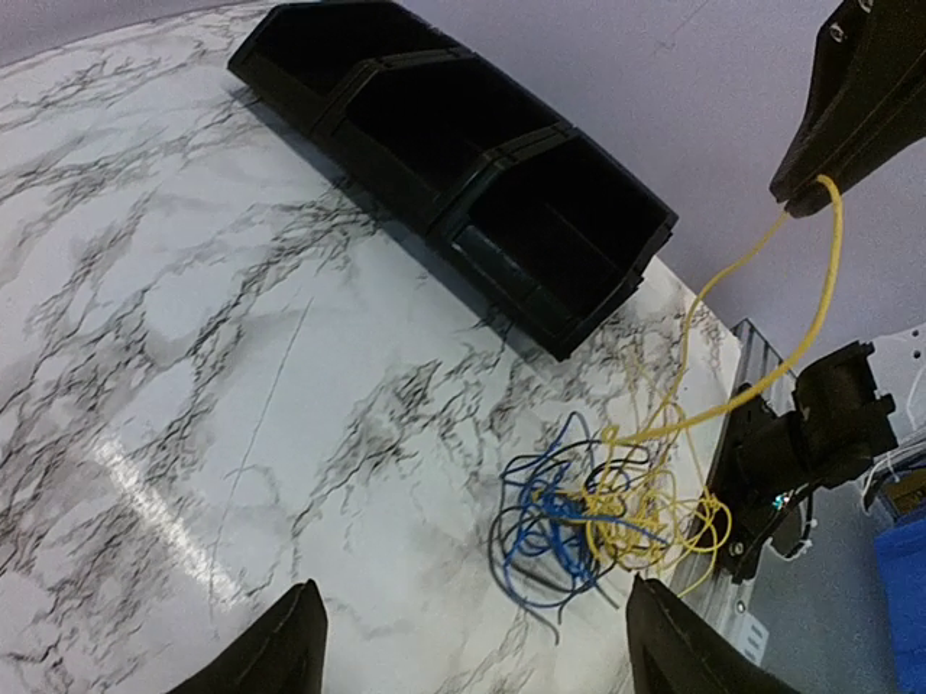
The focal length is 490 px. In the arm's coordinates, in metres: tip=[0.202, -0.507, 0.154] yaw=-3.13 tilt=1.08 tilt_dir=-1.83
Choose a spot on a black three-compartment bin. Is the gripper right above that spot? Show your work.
Black three-compartment bin: at (528, 208)
Going straight down, the gripper lands at: (345, 624)
Error right in the image ≈ 0.122 m
Error up in the image ≈ 0.336 m
Image right, in the arm's axes = (cos(yaw), sin(yaw)) = (cos(-3.13), sin(-3.13)) = (-1.000, -0.012)
Image up, in the arm's axes = (-sin(yaw), cos(yaw)) = (0.012, -1.000)
Move = error right × image right + error up × image up = 0.122 × (-1.000, -0.012) + 0.336 × (0.012, -1.000) = (-0.118, -0.337) m
New position = tip + move = (0.202, -0.507) + (-0.118, -0.337) = (0.084, -0.844) m
Length of the move = √((-0.118)² + (-0.337)²) = 0.357 m
Lined up (within 0.02 m)? 0.357 ≥ 0.02, so no
